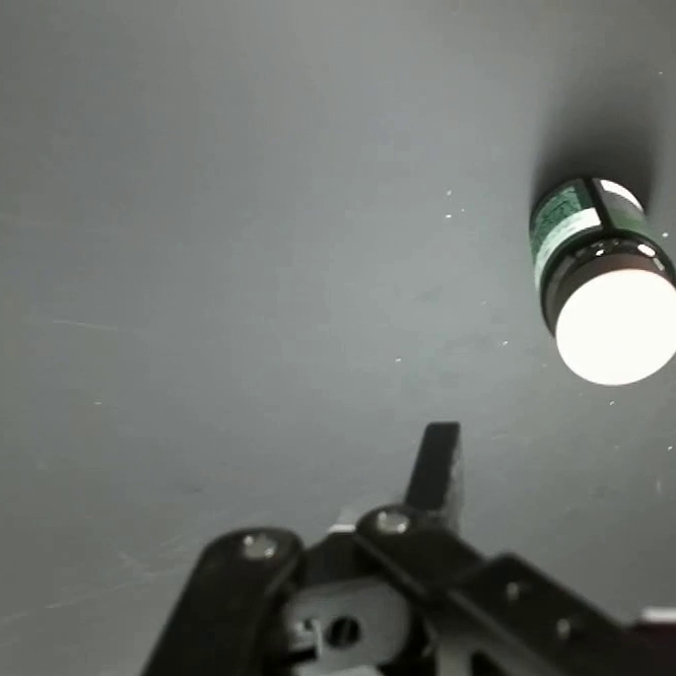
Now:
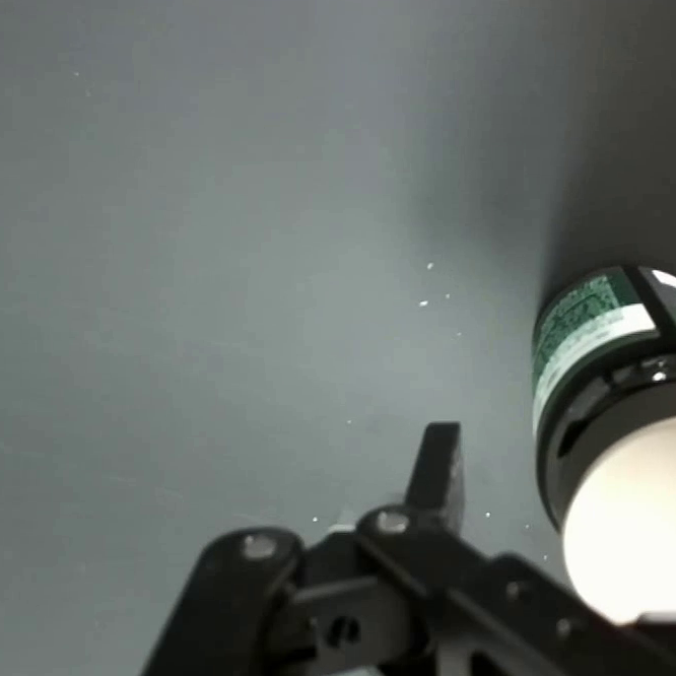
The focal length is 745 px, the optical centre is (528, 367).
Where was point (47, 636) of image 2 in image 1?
[252, 453]
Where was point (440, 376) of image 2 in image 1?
[477, 259]
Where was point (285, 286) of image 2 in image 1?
[375, 216]
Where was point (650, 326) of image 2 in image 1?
[597, 223]
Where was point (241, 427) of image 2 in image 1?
[357, 307]
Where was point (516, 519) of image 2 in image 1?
[536, 343]
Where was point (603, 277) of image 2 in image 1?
[571, 188]
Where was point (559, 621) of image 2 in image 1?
on the gripper
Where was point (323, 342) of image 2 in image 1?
[402, 247]
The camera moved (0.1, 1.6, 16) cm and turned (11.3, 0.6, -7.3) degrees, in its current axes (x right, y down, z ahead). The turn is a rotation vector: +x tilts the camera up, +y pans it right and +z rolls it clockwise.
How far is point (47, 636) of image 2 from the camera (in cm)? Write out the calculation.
In image 1: (252, 453)
Lens distortion: small
With the camera's turn undone = (252, 453) rotated by (-11.3, -0.6, 7.3) degrees = (213, 569)
Disparity in x = 213 - 47 = 166 px
Pixels from centre = 213 - 528 = -315 px
Depth = (focal length * move right - pixels from centre * move ahead) / disparity = (745 * 0.1 - (-315) * 16) / 166 = (74.5 - (-5040)) / 166 = 5114.5 / 166 = 30.8 cm
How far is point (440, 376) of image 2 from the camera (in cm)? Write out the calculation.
In image 1: (477, 259)
Lens distortion: small
With the camera's turn undone = (477, 259) rotated by (-11.3, -0.6, 7.3) degrees = (474, 400)
Disparity in x = 474 - 440 = 34 px
Pixels from centre = 474 - 528 = -54 px
Depth = (focal length * move right - pixels from centre * move ahead) / disparity = (745 * 0.1 - (-54) * 16) / 34 = (74.5 - (-864)) / 34 = 938.5 / 34 = 27.6 cm
